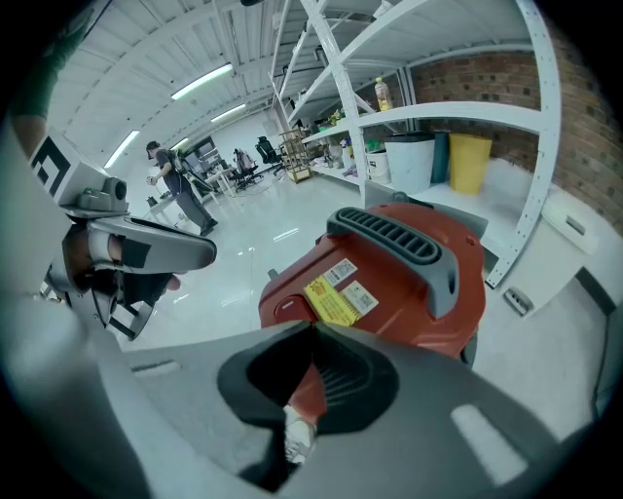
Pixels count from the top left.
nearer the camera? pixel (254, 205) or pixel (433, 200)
Pixel (433, 200), by the look of it.
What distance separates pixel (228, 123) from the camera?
Somewhere near 3.72 metres.
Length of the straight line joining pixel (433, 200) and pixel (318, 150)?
approx 2.14 metres
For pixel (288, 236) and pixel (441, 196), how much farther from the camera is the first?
Pixel (288, 236) is farther by 0.52 metres.
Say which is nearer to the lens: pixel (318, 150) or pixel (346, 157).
Pixel (346, 157) is closer.
